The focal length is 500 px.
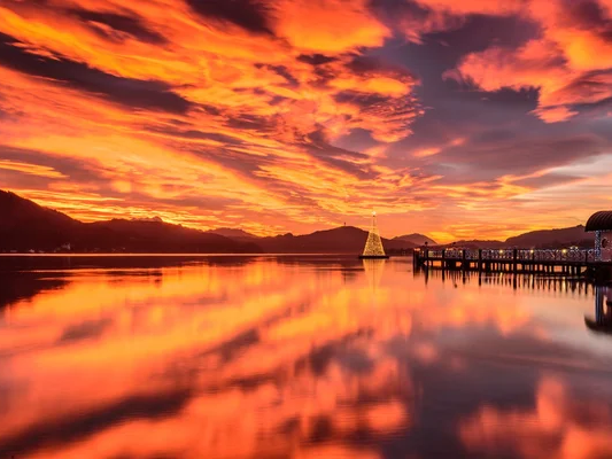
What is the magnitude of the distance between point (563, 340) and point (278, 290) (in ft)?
102

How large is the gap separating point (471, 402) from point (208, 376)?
27.7 feet

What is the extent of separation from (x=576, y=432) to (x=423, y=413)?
137 inches

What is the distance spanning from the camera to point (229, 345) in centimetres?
2263

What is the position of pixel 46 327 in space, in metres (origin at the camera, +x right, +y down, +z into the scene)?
(-14.26, 5.40, 27.52)

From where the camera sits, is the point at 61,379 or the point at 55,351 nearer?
the point at 61,379

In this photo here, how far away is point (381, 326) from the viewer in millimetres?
29166

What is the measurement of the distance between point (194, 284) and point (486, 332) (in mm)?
40214

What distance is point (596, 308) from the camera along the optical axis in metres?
34.8

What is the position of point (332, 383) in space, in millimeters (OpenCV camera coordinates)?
(831, 4881, 15932)

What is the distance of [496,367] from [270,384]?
835 centimetres

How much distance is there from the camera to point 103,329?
27034mm

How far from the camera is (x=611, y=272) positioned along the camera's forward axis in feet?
178

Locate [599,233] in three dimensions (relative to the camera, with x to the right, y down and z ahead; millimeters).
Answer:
(30359, 428, 52484)

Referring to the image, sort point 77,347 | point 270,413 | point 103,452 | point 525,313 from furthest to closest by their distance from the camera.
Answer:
point 525,313 → point 77,347 → point 270,413 → point 103,452

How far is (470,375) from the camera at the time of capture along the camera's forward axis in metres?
17.0

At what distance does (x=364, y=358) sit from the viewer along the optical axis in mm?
19999

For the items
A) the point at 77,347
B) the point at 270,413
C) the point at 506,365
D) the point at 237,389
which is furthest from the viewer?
the point at 77,347

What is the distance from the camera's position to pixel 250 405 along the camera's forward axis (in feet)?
44.8

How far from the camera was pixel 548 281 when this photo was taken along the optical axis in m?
58.5

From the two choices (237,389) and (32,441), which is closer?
(32,441)

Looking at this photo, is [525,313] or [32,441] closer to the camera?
[32,441]

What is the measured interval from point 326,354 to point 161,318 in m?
14.3
